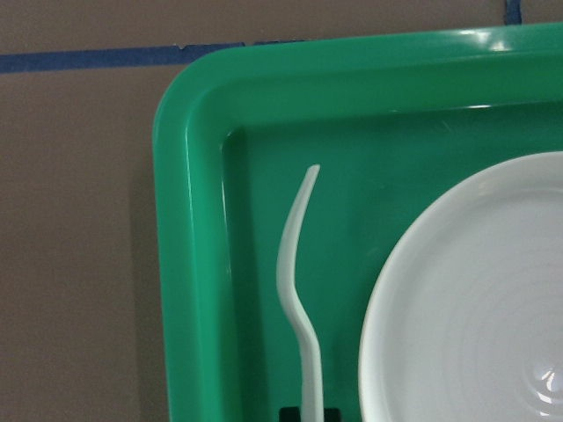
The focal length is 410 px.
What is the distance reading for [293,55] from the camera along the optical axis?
169 mm

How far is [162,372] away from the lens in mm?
184

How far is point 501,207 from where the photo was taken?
7.34 inches

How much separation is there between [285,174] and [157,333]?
0.307 feet

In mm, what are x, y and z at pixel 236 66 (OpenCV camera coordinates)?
(-19, -60, 168)

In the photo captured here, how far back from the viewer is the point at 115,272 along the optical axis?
18.9 cm

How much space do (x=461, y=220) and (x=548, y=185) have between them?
0.142 ft

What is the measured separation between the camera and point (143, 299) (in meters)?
0.188

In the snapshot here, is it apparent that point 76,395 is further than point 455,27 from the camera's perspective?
No

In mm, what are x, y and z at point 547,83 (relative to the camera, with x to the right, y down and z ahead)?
(123, -60, 188)

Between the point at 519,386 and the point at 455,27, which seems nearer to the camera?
the point at 519,386

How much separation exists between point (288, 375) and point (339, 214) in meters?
0.077

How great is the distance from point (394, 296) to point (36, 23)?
0.217 meters

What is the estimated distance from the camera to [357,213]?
192 millimetres

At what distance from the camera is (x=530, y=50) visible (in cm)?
17.1

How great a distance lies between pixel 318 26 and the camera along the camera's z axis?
8.04 inches

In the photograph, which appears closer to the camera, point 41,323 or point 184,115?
point 184,115

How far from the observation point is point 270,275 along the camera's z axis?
188 millimetres

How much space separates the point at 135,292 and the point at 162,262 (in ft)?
0.130

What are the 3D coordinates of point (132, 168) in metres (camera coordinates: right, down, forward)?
(-0.071, -0.021, 0.195)

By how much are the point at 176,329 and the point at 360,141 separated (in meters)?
0.117
